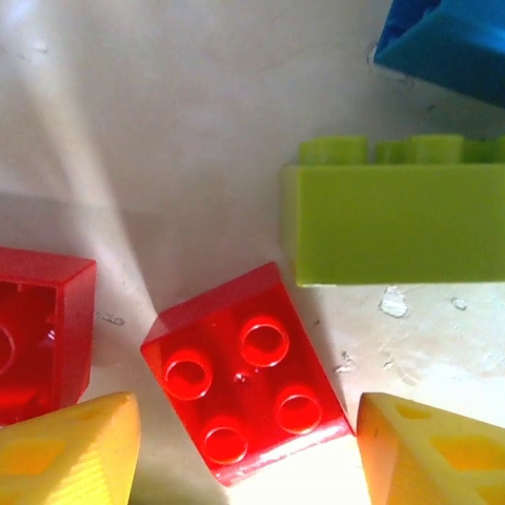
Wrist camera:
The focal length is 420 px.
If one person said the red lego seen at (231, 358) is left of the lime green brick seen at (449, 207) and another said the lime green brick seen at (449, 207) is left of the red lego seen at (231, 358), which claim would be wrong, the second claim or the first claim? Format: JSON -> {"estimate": "the second claim"}
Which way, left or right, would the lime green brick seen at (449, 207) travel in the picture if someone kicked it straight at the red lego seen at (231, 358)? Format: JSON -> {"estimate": "left"}
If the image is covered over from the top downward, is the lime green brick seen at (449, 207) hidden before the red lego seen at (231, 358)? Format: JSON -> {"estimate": "yes"}
